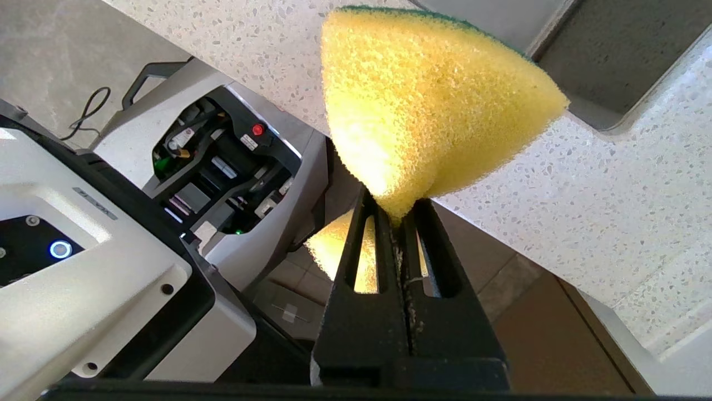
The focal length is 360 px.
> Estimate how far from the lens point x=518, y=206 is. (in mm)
Maybe 264mm.
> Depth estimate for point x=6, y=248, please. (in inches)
About 12in.
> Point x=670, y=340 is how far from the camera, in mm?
I'd say 252mm.
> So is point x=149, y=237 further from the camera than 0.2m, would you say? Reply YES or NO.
YES.
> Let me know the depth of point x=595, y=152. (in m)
Approximately 0.24m.
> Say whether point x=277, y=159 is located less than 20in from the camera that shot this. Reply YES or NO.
NO.
